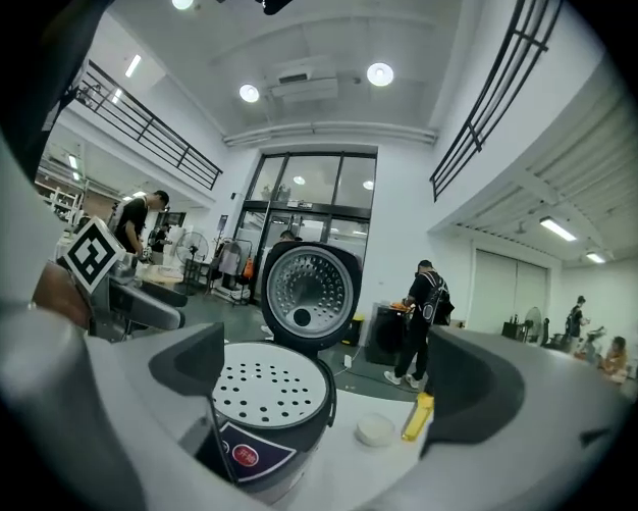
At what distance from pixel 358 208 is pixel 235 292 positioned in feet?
11.256

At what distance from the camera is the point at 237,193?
12.789 ft

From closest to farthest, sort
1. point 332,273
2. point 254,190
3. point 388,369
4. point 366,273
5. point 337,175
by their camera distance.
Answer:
1. point 332,273
2. point 388,369
3. point 366,273
4. point 337,175
5. point 254,190

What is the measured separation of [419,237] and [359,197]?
1.622 m

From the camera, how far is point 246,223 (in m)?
4.086

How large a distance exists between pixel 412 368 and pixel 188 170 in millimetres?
6585

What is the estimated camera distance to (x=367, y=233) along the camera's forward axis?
328.9cm

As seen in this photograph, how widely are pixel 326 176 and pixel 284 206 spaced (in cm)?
133.4

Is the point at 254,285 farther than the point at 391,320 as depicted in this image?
Yes

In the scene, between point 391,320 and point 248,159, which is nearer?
point 391,320

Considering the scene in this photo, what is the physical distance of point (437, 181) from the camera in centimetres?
255.1

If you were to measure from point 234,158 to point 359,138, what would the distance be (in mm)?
3916

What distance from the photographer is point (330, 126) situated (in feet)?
10.481

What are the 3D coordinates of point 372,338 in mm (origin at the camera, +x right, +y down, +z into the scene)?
(763, 1185, 1996)

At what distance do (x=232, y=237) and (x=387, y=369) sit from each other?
4.532 meters

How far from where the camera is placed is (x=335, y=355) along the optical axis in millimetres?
2010

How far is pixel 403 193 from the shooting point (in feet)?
9.676

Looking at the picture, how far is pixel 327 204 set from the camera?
11.651 feet

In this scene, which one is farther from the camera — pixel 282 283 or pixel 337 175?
pixel 337 175

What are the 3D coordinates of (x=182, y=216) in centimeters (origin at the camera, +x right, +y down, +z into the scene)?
(-499.9, -140.7, 451.0)

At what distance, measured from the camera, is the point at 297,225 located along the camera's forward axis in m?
3.697

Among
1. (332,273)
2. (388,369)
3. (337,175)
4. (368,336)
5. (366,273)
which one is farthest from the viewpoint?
(337,175)

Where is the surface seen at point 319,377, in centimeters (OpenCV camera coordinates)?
(0.1, 23.9, 25.7)
